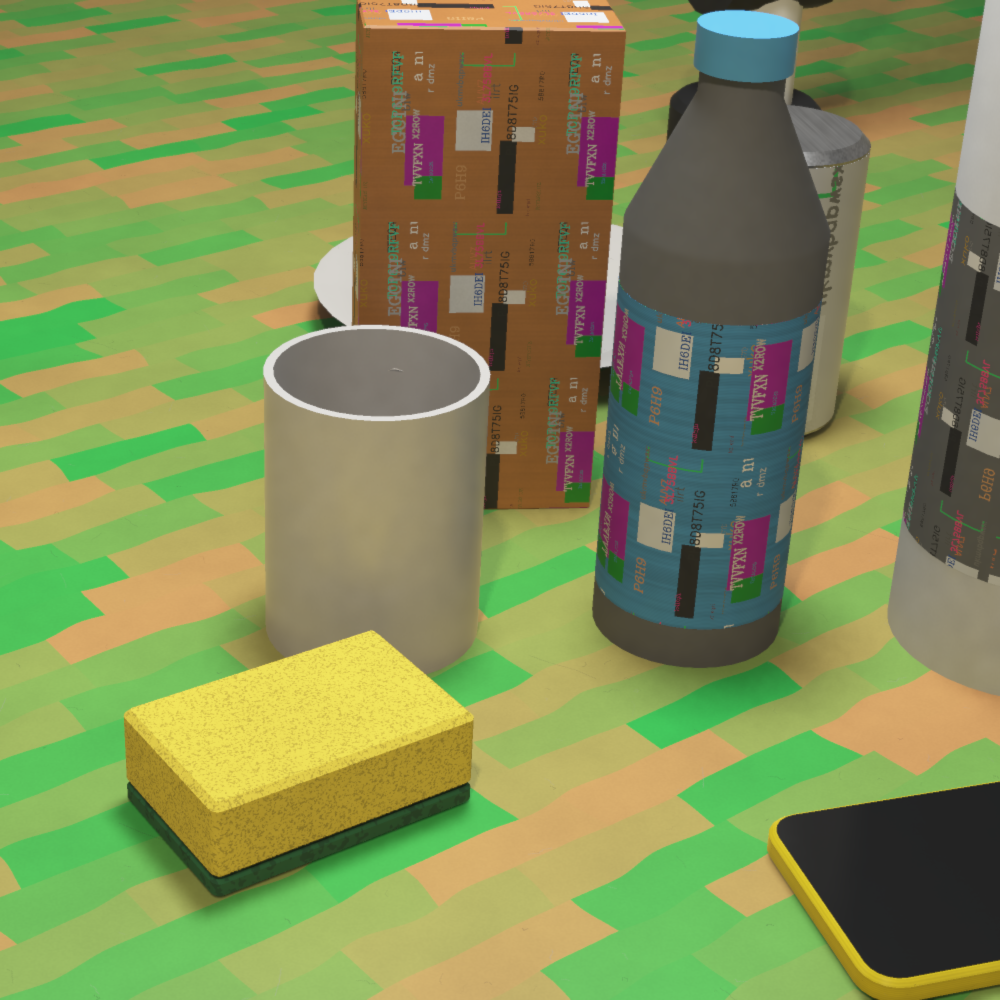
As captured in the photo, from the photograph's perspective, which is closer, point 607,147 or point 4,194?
point 607,147

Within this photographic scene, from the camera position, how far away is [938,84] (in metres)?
1.275

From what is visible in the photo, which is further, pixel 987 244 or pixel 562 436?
pixel 562 436

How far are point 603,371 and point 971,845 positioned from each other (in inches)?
13.46

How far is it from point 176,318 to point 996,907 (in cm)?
48.2

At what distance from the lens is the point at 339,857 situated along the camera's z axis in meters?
0.580

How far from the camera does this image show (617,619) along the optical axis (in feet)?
2.232

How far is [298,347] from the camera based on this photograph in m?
0.662

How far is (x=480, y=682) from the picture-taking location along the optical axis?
26.04 inches

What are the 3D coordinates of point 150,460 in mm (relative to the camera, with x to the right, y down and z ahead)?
(-134, -15, 785)

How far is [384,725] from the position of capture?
22.95 inches

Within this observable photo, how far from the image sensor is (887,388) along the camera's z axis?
0.875 meters

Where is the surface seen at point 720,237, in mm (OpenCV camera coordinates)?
(65, -78, 607)

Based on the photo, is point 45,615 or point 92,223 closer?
point 45,615

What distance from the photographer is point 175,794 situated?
56.6 centimetres

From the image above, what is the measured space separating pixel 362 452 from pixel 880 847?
0.627 feet

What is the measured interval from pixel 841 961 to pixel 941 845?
0.056m
